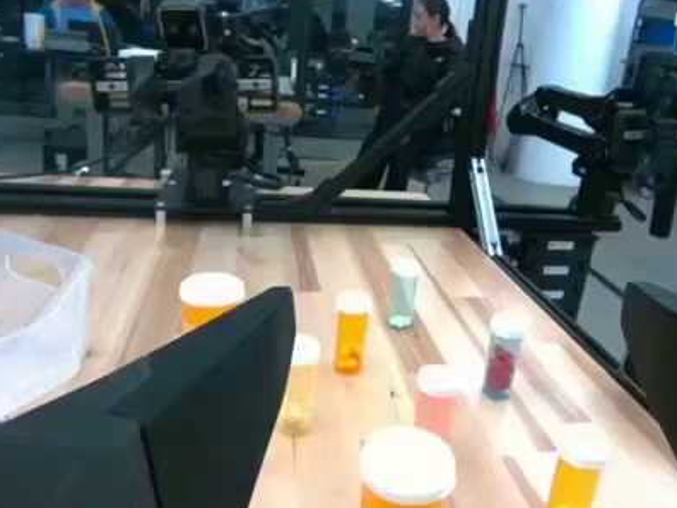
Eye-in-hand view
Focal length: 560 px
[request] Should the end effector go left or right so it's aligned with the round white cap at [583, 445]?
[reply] right
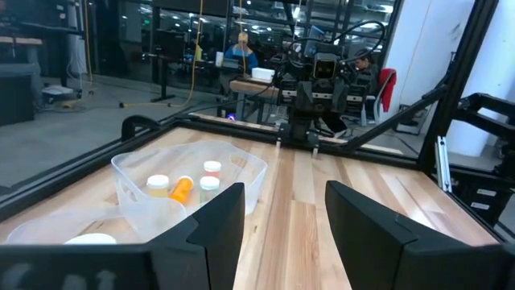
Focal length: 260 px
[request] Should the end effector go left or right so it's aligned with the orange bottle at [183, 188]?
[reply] left
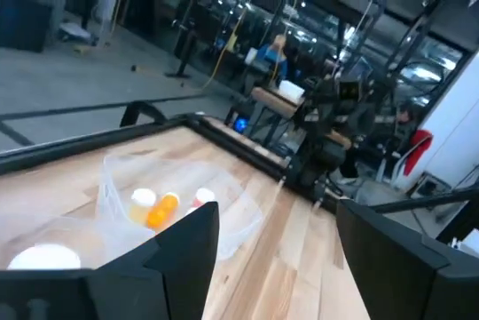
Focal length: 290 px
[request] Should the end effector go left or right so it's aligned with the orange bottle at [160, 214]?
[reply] left
